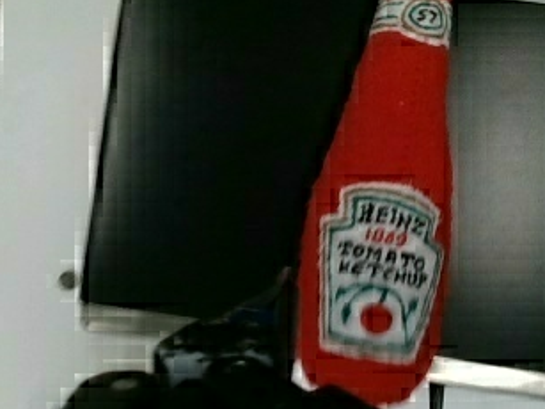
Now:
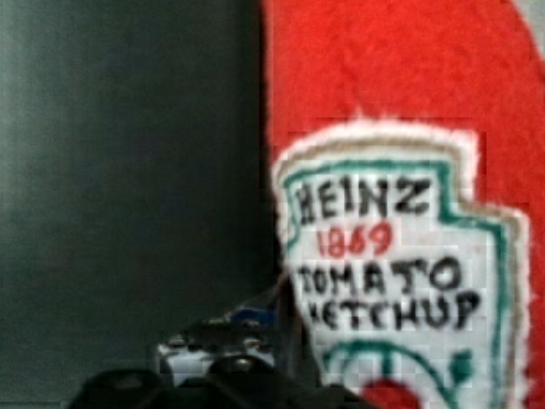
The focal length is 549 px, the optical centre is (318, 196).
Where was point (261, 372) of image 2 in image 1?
on the gripper
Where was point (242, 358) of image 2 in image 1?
on the gripper
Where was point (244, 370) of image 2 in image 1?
on the gripper
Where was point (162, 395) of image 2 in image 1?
on the gripper
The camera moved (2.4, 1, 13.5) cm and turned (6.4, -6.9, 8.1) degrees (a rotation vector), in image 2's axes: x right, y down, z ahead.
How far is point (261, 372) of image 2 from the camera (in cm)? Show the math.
In image 1: it moves with the camera, so can't triangulate
Estimated depth ≈ 10.2 cm
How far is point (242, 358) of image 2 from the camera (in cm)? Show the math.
In image 1: it moves with the camera, so can't triangulate
Estimated depth ≈ 10.6 cm
